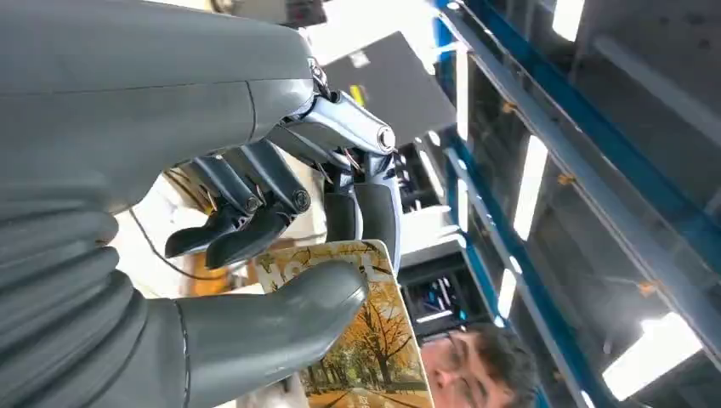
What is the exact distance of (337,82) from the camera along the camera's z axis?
76.0cm

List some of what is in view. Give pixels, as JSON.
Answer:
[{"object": "card", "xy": [373, 348]}]

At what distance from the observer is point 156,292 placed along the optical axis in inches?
18.67
